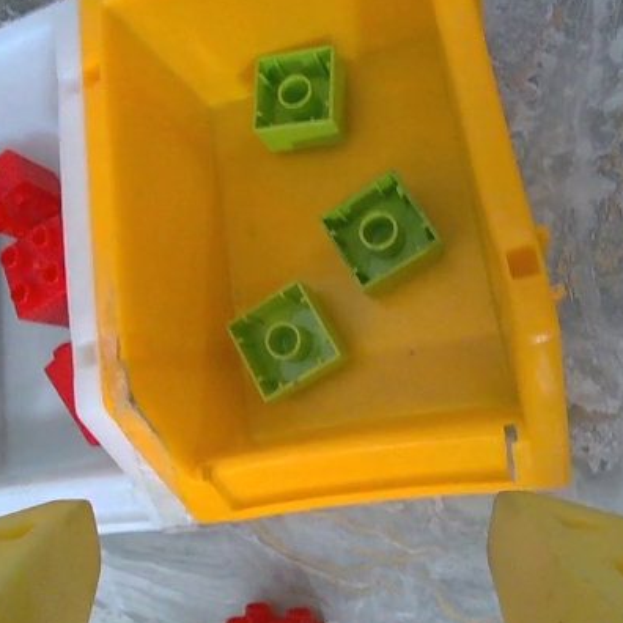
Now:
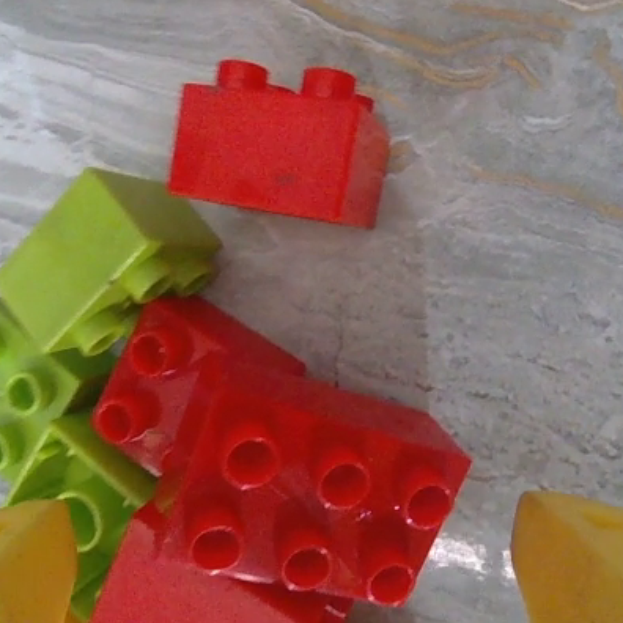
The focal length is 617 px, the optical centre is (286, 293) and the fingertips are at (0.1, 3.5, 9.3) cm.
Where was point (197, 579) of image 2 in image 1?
out of view
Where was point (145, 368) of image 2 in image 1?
out of view
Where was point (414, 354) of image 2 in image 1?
out of view
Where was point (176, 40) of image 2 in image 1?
[198, 562]
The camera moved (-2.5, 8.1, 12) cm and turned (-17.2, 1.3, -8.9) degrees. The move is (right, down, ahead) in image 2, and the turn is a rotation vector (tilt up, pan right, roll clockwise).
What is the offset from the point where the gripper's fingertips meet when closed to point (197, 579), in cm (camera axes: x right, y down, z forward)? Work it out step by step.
Match in image 1: out of view, so can't triangulate
Depth by eye: about 10.8 cm
Right of the camera = (x - centre x) * depth / focal length = (197 - 286) * 10.8 / 617 = -1.6 cm
Down from the camera = (y - centre y) * depth / focal length = (579 - 293) * 10.8 / 617 = 5.0 cm
From the fingertips = (right, down, depth) - fingertips = (-1.6, 5.0, 10.8) - (0.1, 3.5, 9.3) = (-1.7, 1.5, 1.5) cm
If I closed now, would that point be between the fingertips? no
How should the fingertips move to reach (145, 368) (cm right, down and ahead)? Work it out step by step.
Match in image 1: out of view, so can't triangulate
Depth by eye: about 11.9 cm
Right of the camera = (x - centre x) * depth / focal length = (145 - 286) * 11.9 / 617 = -2.7 cm
Down from the camera = (y - centre y) * depth / focal length = (368 - 293) * 11.9 / 617 = 1.4 cm
From the fingertips = (right, down, depth) - fingertips = (-2.7, 1.4, 11.9) - (0.1, 3.5, 9.3) = (-2.8, -2.1, 2.6) cm
If I closed now, would that point be between the fingertips? no
